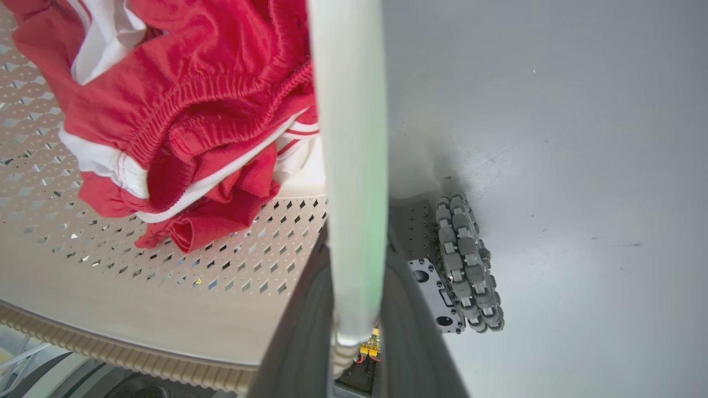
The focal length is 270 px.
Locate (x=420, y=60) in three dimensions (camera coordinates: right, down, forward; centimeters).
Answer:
(9.7, -18.9, 38.1)

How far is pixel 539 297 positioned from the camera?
53.0cm

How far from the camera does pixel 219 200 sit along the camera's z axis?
212 millimetres

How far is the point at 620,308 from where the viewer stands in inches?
19.21

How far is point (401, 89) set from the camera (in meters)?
0.407

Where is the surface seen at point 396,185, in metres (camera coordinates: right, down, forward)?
(0.079, -0.018, 0.480)

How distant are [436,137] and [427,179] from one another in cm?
7.2

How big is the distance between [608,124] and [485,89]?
174 mm

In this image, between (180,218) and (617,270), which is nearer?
(180,218)

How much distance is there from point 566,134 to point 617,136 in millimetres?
67

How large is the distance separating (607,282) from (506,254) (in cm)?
18.9

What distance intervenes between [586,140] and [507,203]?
14.0 cm

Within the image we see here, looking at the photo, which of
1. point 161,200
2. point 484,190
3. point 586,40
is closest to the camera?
point 161,200

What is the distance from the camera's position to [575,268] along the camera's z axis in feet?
1.581

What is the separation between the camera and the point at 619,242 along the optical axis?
0.440 metres

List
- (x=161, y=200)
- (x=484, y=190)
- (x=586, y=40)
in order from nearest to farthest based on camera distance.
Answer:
(x=161, y=200), (x=586, y=40), (x=484, y=190)

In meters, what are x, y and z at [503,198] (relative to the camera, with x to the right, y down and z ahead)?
(0.253, 0.005, 0.451)

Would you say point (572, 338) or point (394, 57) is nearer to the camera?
point (394, 57)

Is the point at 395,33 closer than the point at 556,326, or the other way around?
the point at 395,33

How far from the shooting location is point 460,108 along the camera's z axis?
0.400 metres

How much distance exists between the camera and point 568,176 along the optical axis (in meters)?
0.408

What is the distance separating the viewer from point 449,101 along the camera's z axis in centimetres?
39.8

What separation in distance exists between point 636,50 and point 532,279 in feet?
1.299
